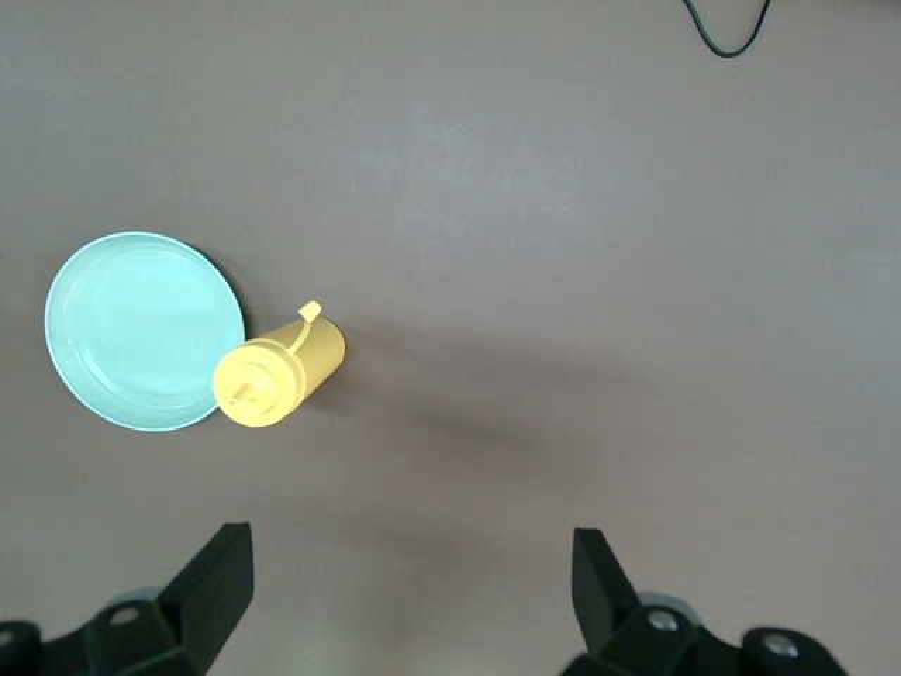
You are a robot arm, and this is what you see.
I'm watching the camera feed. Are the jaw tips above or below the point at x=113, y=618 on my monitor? Above
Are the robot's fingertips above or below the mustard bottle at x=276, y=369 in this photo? Below
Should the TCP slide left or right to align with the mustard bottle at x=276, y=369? Left
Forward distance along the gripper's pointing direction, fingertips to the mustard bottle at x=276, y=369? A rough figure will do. Roughly 9 in
